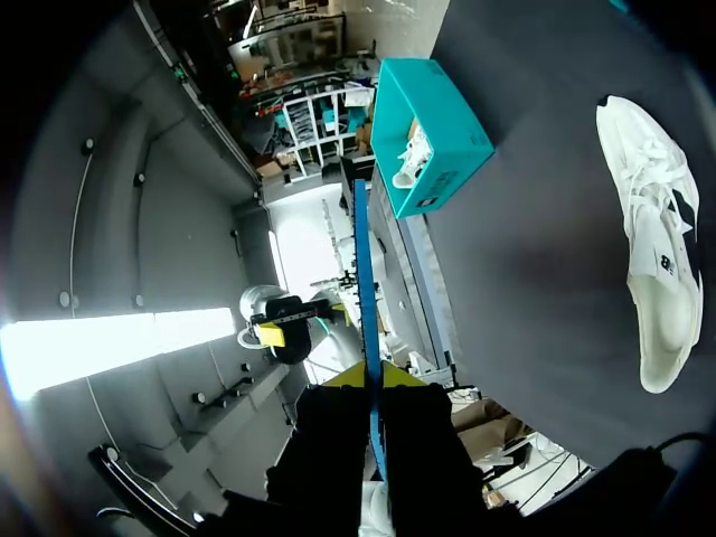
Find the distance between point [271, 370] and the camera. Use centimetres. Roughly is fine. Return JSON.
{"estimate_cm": 397}

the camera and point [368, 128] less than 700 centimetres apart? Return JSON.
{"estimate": true}

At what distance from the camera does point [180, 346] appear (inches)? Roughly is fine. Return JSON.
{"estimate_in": 51}

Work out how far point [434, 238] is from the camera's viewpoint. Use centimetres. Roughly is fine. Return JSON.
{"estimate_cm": 82}

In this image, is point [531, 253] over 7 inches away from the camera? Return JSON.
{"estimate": true}

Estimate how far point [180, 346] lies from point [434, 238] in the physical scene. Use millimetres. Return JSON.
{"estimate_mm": 1925}

